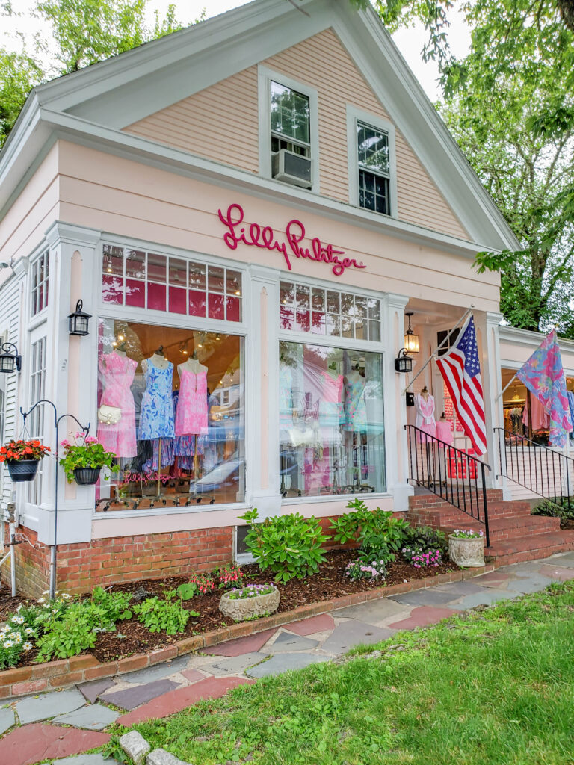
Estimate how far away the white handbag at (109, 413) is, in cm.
608.6
